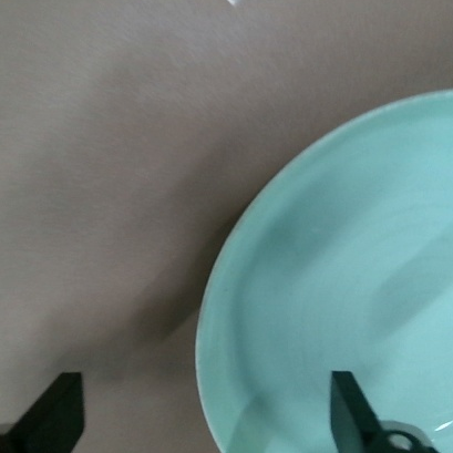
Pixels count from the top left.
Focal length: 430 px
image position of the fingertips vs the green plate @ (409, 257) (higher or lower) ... lower
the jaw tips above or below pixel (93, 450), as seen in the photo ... above
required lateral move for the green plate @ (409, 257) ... right
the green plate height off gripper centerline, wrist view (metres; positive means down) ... -0.05
